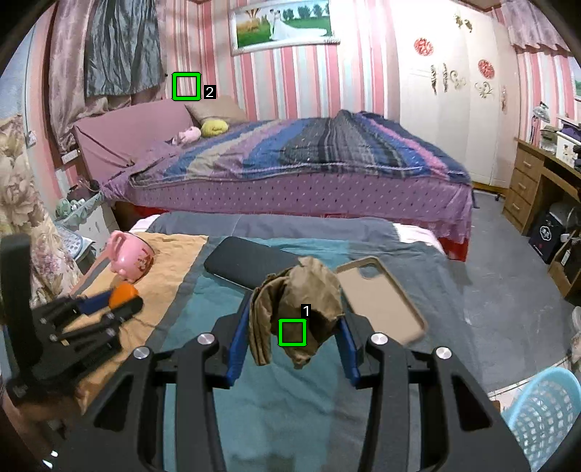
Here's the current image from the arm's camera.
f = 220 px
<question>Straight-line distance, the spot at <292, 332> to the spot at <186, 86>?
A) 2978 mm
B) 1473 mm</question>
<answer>A)</answer>
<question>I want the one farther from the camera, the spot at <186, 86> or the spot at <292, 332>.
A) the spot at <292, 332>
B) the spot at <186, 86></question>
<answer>B)</answer>
